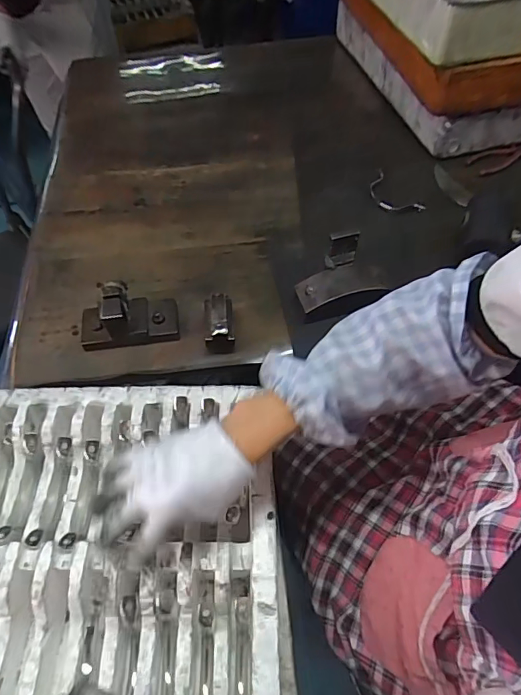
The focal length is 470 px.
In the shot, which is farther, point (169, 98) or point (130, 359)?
point (169, 98)

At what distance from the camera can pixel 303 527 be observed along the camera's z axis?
577 millimetres

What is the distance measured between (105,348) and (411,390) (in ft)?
1.347

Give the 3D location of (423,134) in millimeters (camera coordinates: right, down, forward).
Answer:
(302, -393, 874)

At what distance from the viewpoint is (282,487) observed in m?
0.627

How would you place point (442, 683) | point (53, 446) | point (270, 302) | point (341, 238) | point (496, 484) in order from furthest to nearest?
point (270, 302), point (341, 238), point (53, 446), point (442, 683), point (496, 484)

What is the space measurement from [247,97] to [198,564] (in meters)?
0.926

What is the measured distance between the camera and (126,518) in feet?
1.366

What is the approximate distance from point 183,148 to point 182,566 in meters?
0.767

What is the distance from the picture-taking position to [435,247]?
701 mm

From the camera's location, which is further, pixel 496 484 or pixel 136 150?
pixel 136 150

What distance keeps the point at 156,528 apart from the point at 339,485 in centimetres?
25.0

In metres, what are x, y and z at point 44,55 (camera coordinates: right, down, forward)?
(-0.558, -0.755, 1.221)

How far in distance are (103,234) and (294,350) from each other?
1.225 feet

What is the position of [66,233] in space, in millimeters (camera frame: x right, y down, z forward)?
(-321, -189, 782)

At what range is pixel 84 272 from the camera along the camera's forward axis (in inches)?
29.04

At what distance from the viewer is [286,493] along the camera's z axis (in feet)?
2.030

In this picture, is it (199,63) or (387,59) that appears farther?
(199,63)

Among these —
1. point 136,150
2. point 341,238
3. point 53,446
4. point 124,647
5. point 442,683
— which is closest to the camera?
point 442,683

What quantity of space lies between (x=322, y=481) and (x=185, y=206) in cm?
51.8

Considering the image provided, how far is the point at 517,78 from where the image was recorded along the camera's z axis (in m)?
0.756

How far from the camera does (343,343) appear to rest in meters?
0.447

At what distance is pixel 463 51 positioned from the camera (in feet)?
2.325
